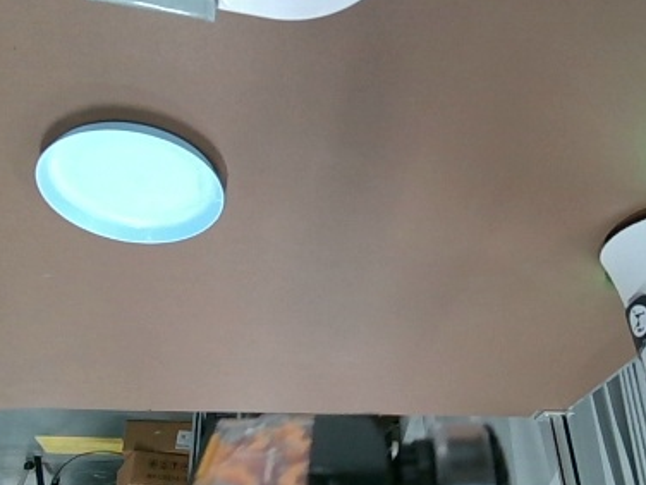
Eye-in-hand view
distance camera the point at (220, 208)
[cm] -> 72.2 cm
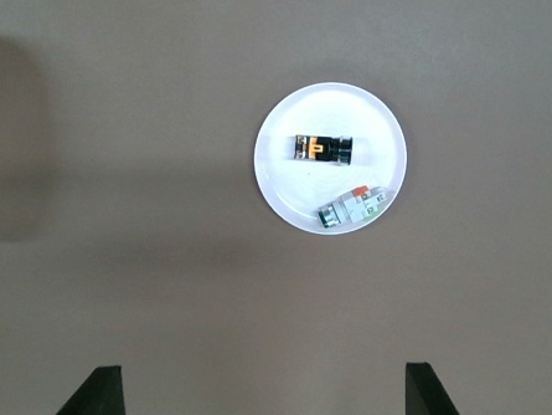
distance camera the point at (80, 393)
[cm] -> 13.3 cm
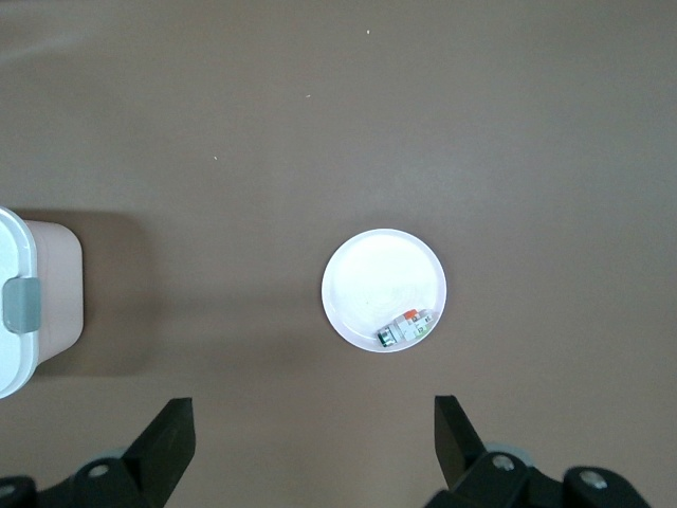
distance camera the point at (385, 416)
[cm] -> 63.5 cm
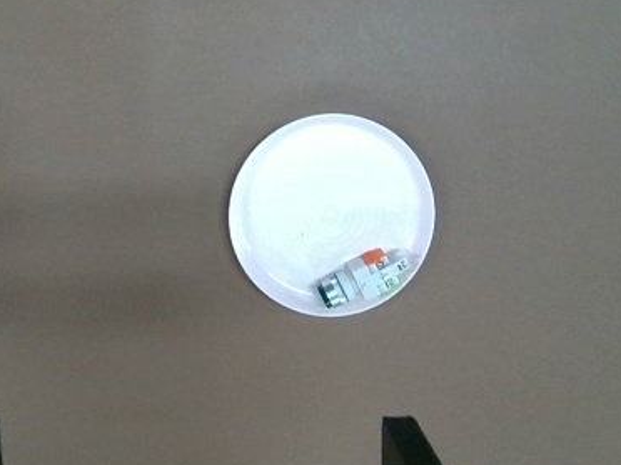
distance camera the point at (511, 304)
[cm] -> 63.5 cm
